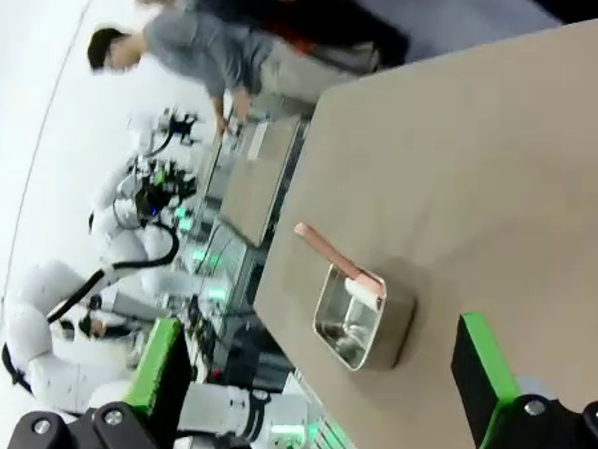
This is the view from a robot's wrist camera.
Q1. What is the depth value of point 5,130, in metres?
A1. About 4.091 metres.

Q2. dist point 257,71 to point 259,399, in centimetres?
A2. That's roughly 168.4 centimetres.

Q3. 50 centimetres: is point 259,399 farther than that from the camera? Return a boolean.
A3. true

